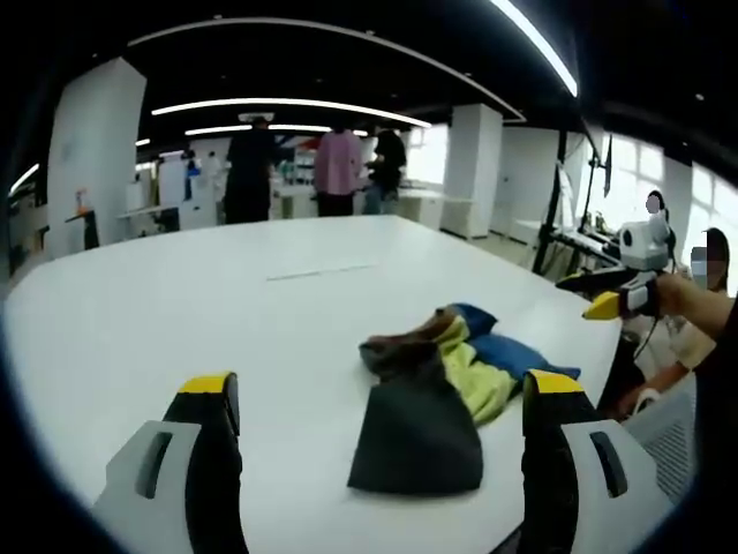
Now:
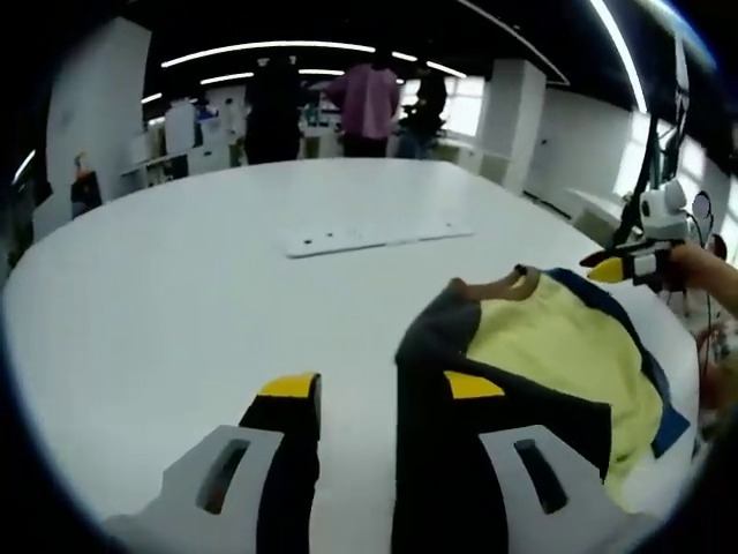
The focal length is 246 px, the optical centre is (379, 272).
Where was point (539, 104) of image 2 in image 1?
[497, 144]
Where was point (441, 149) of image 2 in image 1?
[402, 200]
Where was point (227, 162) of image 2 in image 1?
[213, 217]
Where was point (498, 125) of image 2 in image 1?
[460, 169]
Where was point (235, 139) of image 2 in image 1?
[220, 196]
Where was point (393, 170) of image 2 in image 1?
[343, 226]
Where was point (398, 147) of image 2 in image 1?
[364, 201]
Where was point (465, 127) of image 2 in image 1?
[430, 175]
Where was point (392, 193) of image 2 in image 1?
[335, 244]
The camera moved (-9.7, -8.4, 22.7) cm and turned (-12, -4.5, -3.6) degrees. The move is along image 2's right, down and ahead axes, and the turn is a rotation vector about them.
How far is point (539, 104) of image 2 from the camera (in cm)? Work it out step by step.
In image 1: (497, 144)
Lens distortion: too large to triangulate
Estimated depth ≈ 305.1 cm
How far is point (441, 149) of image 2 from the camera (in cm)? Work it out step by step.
In image 1: (402, 200)
Lens distortion: too large to triangulate
Estimated depth ≈ 263.3 cm
